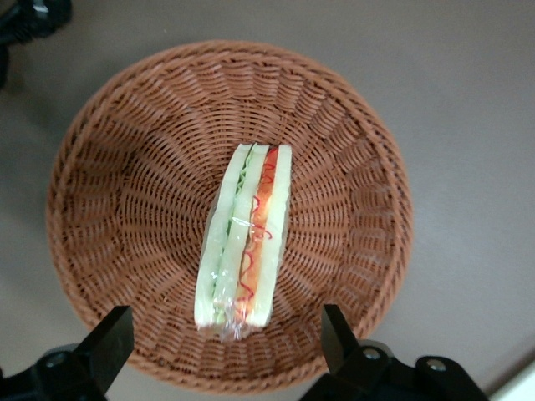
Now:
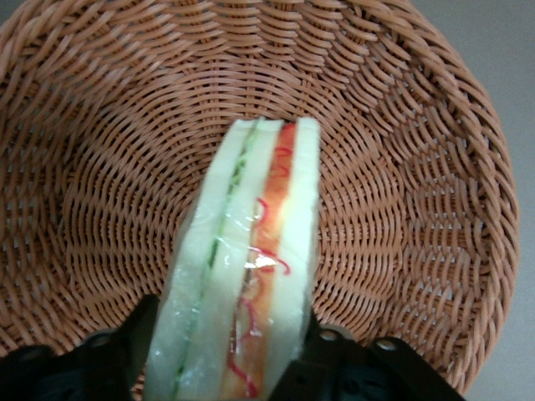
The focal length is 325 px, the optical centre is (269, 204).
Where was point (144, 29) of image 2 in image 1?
[180, 88]
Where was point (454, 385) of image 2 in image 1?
[372, 314]
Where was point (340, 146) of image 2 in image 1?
[306, 161]
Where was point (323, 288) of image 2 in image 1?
[293, 255]
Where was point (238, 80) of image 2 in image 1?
[239, 117]
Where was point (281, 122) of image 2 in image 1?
[267, 146]
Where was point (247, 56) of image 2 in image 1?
[245, 101]
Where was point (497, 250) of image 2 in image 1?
[398, 229]
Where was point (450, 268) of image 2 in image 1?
[375, 242]
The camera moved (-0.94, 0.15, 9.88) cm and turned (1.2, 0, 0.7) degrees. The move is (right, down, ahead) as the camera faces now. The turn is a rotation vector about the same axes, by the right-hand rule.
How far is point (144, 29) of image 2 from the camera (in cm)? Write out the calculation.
In image 1: (180, 88)
Lens distortion: small
Without the rotation = (180, 88) rotated by (-1.2, 0, -0.7) degrees = (179, 97)
Disparity in y = 97 - 29 = 68 px
Pixels from centre = 97 - 204 = -107 px
Depth = (focal length * move down - pixels from centre * move ahead) / disparity = (325 * 0.15 - (-107) * 9.88) / 68 = (48.75 - (-1057.16)) / 68 = 1105.91 / 68 = 16.3 cm
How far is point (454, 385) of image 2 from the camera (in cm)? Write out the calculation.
In image 1: (372, 314)
Lens distortion: small
Without the rotation = (372, 314) rotated by (-1.2, 0, -0.7) degrees = (374, 320)
Disparity in x = 374 - 454 = -80 px
Pixels from centre = 374 - 269 = 105 px
Depth = (focal length * move right - pixels from centre * move ahead) / disparity = (325 * (-0.94) - 105 * 9.88) / (-80) = (-305.5 - 1037.4) / (-80) = -1342.9 / (-80) = 16.8 cm
